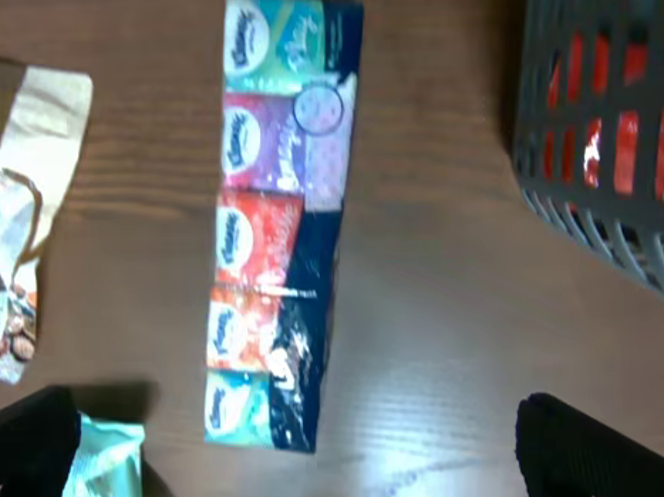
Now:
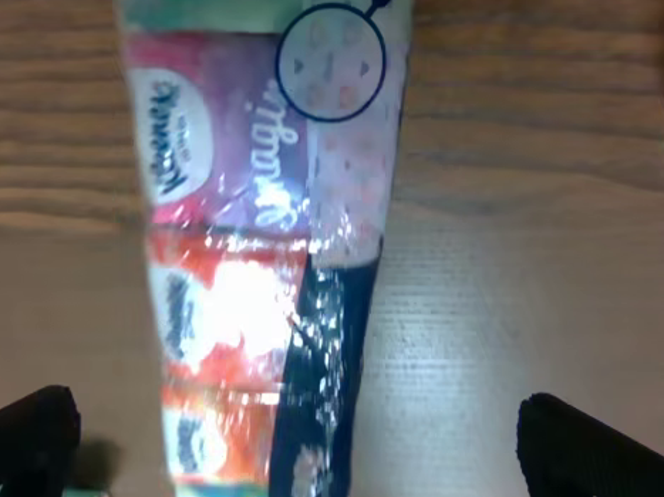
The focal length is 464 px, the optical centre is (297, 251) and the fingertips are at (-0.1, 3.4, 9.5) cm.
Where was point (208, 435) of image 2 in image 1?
[237, 322]
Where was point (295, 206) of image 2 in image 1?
[298, 177]
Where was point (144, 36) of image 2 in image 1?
[233, 94]
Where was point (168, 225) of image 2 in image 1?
[231, 186]
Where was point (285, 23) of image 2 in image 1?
[298, 92]
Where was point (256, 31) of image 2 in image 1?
[284, 95]
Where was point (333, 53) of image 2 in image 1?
[319, 103]
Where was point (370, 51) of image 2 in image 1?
[335, 104]
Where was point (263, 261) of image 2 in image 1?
[280, 206]
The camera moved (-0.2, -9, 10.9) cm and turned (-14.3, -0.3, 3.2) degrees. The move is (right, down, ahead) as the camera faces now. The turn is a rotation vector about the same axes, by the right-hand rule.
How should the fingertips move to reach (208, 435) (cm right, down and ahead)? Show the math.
Same point in image 1: (237, 322)
Lens distortion: small
Without the rotation = (237, 322) rotated by (14.3, 0.3, -3.2) degrees = (241, 209)
Parallax in y = 209 − 435 = -226 px
Pixels from centre = 209 − 251 = -42 px
Depth = (focal length × move down − pixels from centre × move ahead) ÷ parallax = (464 × (-9) − (-42) × 10.9) ÷ (-226) = (-4176 − (-457.8)) ÷ (-226) = -3718.2 ÷ (-226) = 16.5 cm
Right of the camera = (x − centre x) × depth ÷ focal length = (208 − 297) × 16.5 ÷ 464 = -3.2 cm
Down from the camera = (y − centre y) × depth ÷ focal length = (435 − 251) × 16.5 ÷ 464 = 6.5 cm
Offset = (right, down, depth) − fingertips = (-3.2, 6.5, 16.5) − (-0.1, 3.4, 9.5) = (-3.1, 3.1, 7.0) cm
Between the fingers? no
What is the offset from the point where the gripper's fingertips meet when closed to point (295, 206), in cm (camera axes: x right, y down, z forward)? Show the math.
Same point in image 1: (298, 177)
Lens distortion: small
Without the rotation = (298, 177) rotated by (14.3, 0.3, -3.2) degrees = (293, 51)
Parallax in y = 51 − 206 = -155 px
Pixels from centre = 51 − 251 = -200 px
Depth = (focal length × move down − pixels from centre × move ahead) ÷ parallax = (464 × (-9) − (-200) × 10.9) ÷ (-155) = (-4176 − (-2180)) ÷ (-155) = -1996 ÷ (-155) = 12.9 cm
Right of the camera = (x − centre x) × depth ÷ focal length = (295 − 297) × 12.9 ÷ 464 = -0.1 cm
Down from the camera = (y − centre y) × depth ÷ focal length = (206 − 251) × 12.9 ÷ 464 = -1.3 cm
Offset = (right, down, depth) − fingertips = (-0.1, -1.3, 12.9) − (-0.1, 3.4, 9.5) = (0.0, -4.7, 3.4) cm
Between the fingers? no
